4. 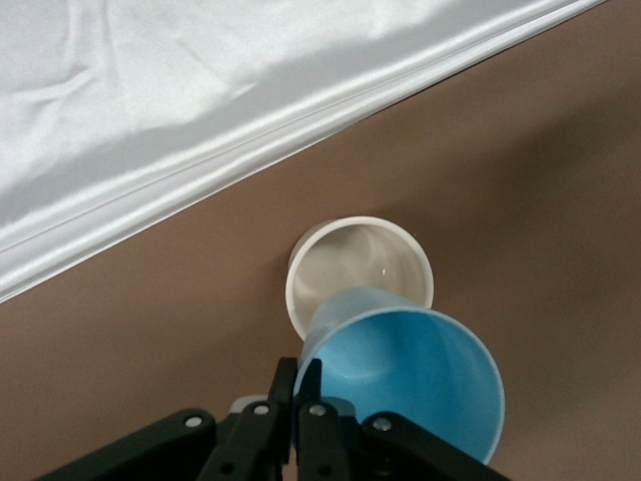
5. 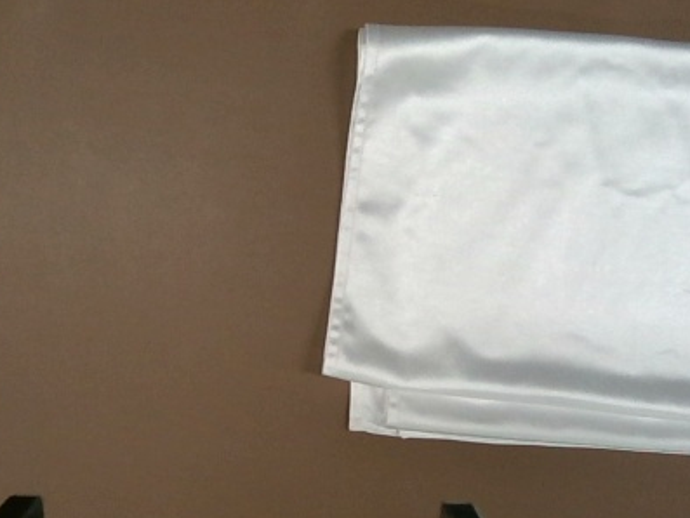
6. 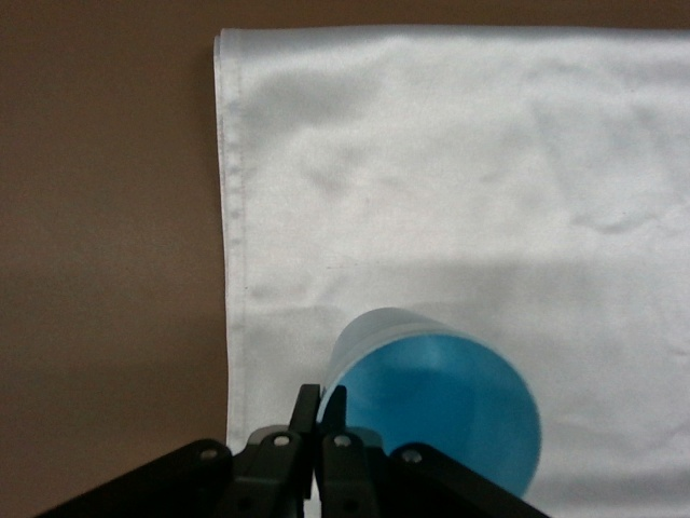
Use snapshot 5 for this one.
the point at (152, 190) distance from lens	58.9 centimetres
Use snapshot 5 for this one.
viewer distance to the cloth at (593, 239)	61.2 centimetres
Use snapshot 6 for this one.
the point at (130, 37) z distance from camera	25.6 centimetres
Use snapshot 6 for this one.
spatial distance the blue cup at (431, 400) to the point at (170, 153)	20.9 centimetres
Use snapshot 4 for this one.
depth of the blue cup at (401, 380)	20.3 centimetres
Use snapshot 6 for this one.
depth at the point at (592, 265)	27.6 centimetres
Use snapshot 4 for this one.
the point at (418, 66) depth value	31.3 centimetres
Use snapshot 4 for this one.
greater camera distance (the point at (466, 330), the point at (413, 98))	the point at (413, 98)
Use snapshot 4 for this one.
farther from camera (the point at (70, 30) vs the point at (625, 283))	the point at (625, 283)
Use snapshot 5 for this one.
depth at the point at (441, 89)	59.7 centimetres
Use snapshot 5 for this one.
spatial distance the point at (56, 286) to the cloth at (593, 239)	47.8 centimetres
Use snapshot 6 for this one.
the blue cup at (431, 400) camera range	20.5 centimetres
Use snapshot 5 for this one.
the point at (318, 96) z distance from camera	60.0 centimetres
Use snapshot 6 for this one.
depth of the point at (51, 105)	25.1 centimetres
